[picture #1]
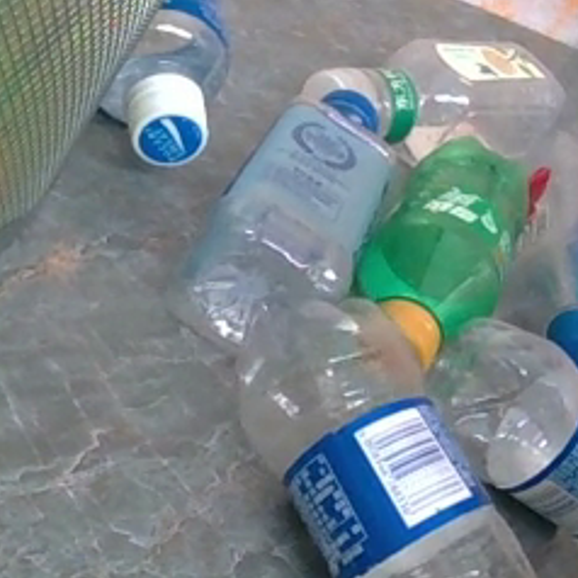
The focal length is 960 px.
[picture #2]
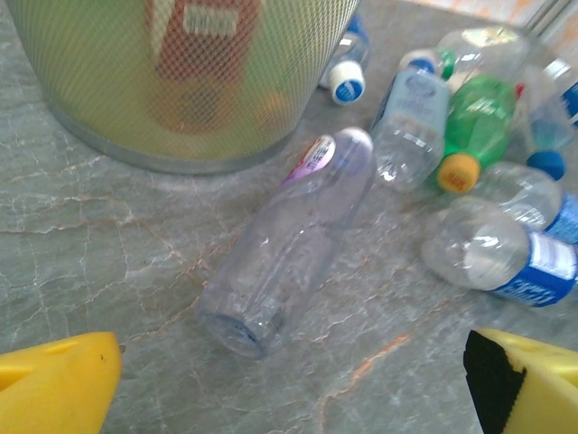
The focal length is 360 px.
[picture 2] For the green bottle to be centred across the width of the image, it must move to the left.
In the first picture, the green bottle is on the right.
